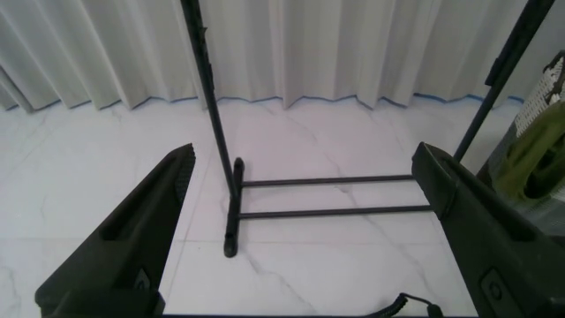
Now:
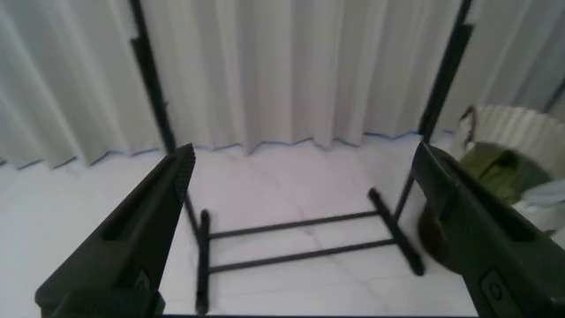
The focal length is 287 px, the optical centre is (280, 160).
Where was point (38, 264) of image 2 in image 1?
[85, 194]
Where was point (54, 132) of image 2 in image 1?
[100, 74]
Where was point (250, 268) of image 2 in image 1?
[280, 219]
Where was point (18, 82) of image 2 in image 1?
[69, 20]
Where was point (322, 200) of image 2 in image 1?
[361, 159]
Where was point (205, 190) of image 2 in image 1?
[240, 139]
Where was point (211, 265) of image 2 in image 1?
[242, 211]
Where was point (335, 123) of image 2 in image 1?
[384, 80]
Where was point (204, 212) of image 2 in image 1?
[238, 160]
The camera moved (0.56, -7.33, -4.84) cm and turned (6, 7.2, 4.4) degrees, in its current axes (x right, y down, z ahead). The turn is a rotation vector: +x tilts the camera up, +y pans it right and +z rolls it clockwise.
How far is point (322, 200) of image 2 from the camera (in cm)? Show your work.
In image 1: (361, 159)
Lens distortion: small
With the camera's turn undone = (361, 159) rotated by (-6, -7.2, -4.4) degrees = (324, 184)
Disparity in y = 184 - 200 = -16 px
Pixels from centre = 184 - 160 = 24 px
Depth = (focal length * move down - pixels from centre * move ahead) / disparity = (287 * (-7.33) - 24 * (-4.84)) / (-16) = (-2103.71 - (-116.16)) / (-16) = -1987.55 / (-16) = 124.2 cm
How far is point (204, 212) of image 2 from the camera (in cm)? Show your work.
In image 1: (238, 160)
Lens distortion: small
With the camera's turn undone = (238, 160) rotated by (-6, -7.2, -4.4) degrees = (201, 195)
Disparity in y = 195 - 212 = -17 px
Pixels from centre = 195 - 160 = 35 px
Depth = (focal length * move down - pixels from centre * move ahead) / disparity = (287 * (-7.33) - 35 * (-4.84)) / (-17) = (-2103.71 - (-169.4)) / (-17) = -1934.31 / (-17) = 113.8 cm
